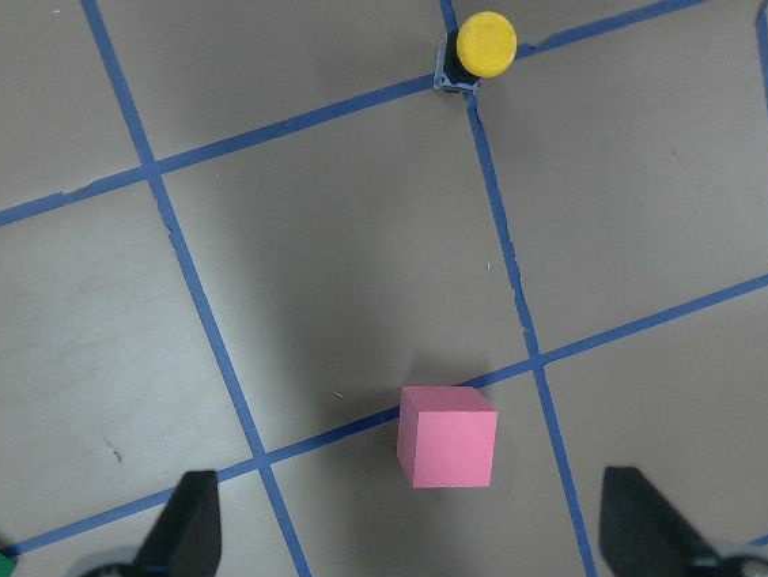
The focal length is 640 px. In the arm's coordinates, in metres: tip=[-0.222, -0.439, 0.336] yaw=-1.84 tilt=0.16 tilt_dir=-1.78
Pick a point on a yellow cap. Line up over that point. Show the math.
Yellow cap: at (487, 37)
Spot straight below the gripper: (319, 290)
Offset right in the picture ≈ 0.103 m
Offset up in the picture ≈ 0.165 m
Picture right, in the arm's axes = (cos(yaw), sin(yaw)) = (cos(-1.84), sin(-1.84)) = (-0.266, -0.964)
Picture up, in the arm's axes = (-sin(yaw), cos(yaw)) = (0.964, -0.266)
Move = offset right * picture right + offset up * picture up = 0.103 * (-0.266, -0.964) + 0.165 * (0.964, -0.266) = (0.132, -0.143) m
Goal = tip + move = (-0.222, -0.439) + (0.132, -0.143) = (-0.090, -0.582) m
Length of the move = sqrt(0.132^2 + (-0.143)^2) = 0.195 m
Lined up before moving (within 0.02 m)? 0.195 >= 0.02, so no
